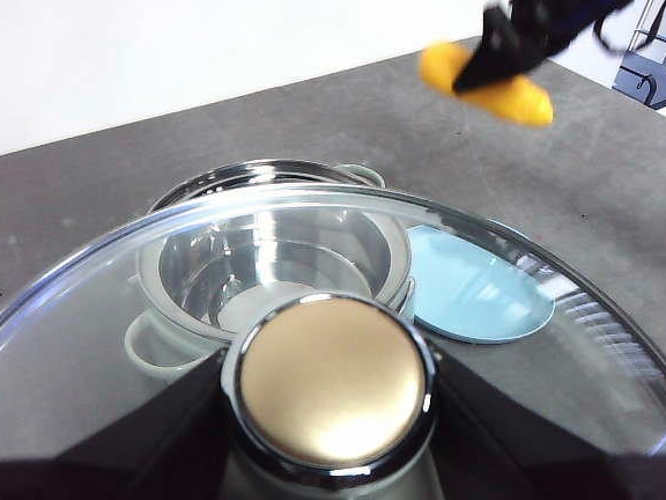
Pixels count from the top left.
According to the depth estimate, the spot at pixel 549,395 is 508 millimetres from the camera.
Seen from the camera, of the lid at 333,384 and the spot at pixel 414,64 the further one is the spot at pixel 414,64.
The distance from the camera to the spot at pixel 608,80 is 1637 millimetres.
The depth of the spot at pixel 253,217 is 208 millimetres.
